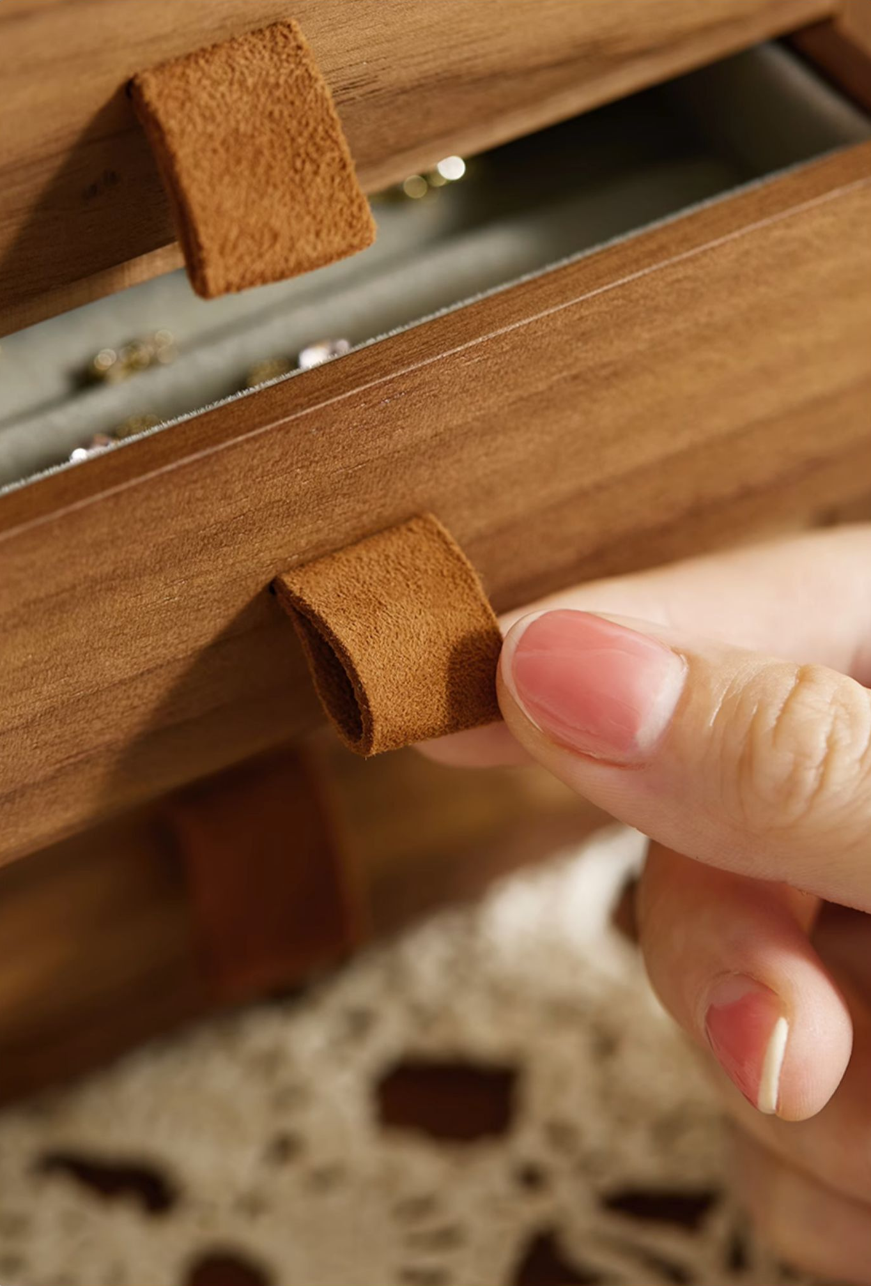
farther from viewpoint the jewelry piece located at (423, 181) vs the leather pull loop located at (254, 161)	The jewelry piece.
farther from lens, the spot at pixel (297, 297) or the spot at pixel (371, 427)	The spot at pixel (297, 297).
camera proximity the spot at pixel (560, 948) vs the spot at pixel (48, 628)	The spot at pixel (48, 628).
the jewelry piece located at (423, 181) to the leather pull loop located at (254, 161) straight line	2.4 inches.
